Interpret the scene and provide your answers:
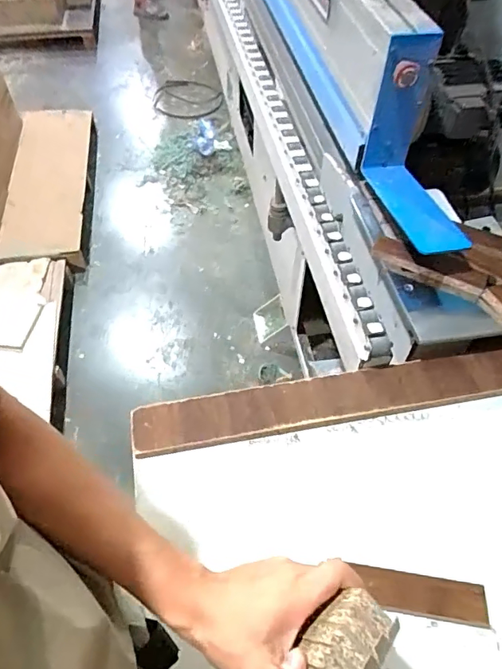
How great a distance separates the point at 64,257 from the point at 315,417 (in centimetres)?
159.7

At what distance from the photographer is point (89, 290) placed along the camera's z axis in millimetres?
2023

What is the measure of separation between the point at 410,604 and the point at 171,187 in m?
2.227

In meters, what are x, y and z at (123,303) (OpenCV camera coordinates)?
(-0.550, -0.132, 2.014)

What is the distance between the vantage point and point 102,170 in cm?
261.4

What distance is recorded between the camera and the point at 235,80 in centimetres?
252.0

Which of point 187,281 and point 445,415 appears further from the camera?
point 187,281

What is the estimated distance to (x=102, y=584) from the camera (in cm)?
37.5

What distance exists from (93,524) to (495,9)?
0.970 m

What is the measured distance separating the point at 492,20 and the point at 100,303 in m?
1.664

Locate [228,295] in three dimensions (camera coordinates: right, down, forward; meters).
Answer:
(-0.093, -0.162, 1.925)

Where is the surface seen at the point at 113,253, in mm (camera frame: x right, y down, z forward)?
(-635, -373, 2163)

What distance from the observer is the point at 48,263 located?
1.899 metres

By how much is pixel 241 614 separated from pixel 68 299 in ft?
6.030

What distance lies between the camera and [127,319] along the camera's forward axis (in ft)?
6.570

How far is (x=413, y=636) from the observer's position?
495 mm

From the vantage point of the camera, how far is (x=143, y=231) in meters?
2.306

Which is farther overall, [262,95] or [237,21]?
[237,21]

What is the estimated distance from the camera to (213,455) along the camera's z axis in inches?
24.64

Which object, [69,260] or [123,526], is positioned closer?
[123,526]

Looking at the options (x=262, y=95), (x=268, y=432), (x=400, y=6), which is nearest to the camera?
(x=268, y=432)

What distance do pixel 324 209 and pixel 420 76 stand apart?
24.0 centimetres

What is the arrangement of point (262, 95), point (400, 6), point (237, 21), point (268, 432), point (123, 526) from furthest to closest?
point (237, 21) > point (262, 95) > point (400, 6) > point (268, 432) > point (123, 526)
